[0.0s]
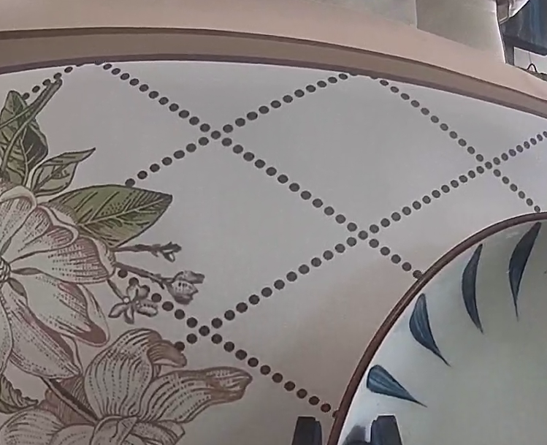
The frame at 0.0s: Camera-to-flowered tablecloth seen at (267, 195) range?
Relative to the camera, the flowered tablecloth seen at (267, 195) sits at a depth of 15.5cm.
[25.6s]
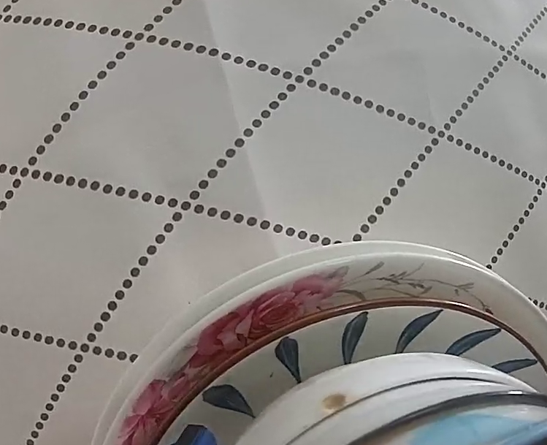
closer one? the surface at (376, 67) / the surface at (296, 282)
Between the surface at (376, 67) and the surface at (296, 282), the one more in the foreground is the surface at (296, 282).
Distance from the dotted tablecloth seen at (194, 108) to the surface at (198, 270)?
The actual distance between the surface at (198, 270) and the dotted tablecloth seen at (194, 108) is close to 5.8cm.
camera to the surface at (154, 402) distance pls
The camera sees the surface at (154, 402) at a depth of 11.5cm.
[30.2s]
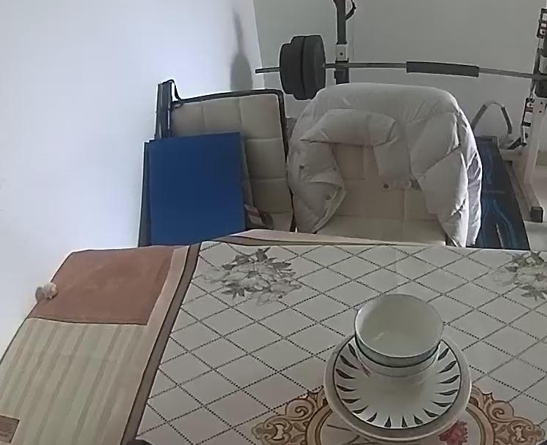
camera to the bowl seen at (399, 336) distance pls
From the lens, the bowl seen at (399, 336) is about 54.3cm away.
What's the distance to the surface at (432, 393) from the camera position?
Relative to the camera, the surface at (432, 393) sits at a depth of 55.5cm.
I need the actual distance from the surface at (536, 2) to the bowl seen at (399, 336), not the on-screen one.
The surface at (536, 2) and the bowl seen at (399, 336) sit about 224.5cm from each other.
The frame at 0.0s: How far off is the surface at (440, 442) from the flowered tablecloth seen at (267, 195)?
Measured in 3D, the distance from the flowered tablecloth seen at (267, 195) to the surface at (440, 442) is 10.4cm.
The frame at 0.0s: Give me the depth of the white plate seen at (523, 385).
The image puts the white plate seen at (523, 385) at a depth of 13.7cm.
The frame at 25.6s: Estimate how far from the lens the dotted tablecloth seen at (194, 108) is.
From the lens, the dotted tablecloth seen at (194, 108) is about 15.8cm away.
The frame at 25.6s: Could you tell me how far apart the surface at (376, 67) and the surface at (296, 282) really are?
Between the surface at (376, 67) and the surface at (296, 282), the distance is 10.1cm.
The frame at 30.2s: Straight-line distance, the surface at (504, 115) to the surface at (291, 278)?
A string stretched from the surface at (504, 115) to the surface at (291, 278) would measure 197.9cm.
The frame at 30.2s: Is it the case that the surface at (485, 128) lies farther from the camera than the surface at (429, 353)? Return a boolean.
true
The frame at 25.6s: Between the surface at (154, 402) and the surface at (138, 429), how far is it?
The surface at (138, 429) and the surface at (154, 402) sit about 0.9cm from each other.
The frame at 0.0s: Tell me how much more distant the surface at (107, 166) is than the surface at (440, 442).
The depth offset of the surface at (107, 166) relative to the surface at (440, 442) is 2.2cm.
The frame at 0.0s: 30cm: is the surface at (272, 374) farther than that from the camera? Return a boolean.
false
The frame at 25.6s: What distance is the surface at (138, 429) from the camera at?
Seen from the camera, the surface at (138, 429) lies at a depth of 11.3cm.
